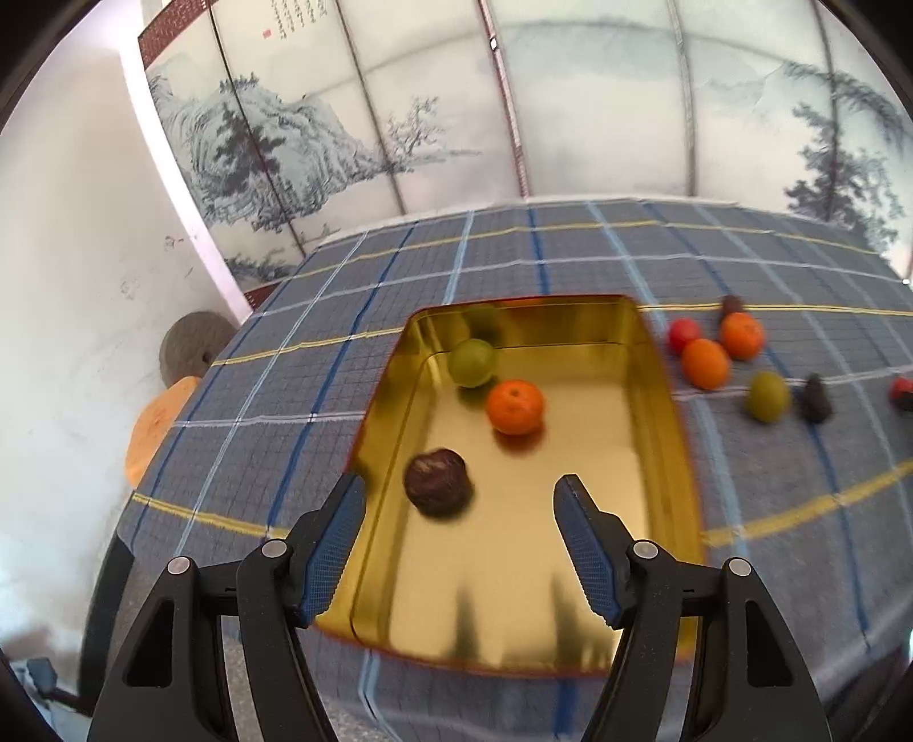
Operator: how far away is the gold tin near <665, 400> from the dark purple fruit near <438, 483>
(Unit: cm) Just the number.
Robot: 14.0
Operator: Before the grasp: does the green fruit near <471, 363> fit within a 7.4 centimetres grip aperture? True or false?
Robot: true
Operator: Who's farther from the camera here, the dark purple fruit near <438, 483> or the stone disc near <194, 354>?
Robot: stone disc
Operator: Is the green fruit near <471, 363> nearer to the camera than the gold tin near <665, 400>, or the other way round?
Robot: gold tin
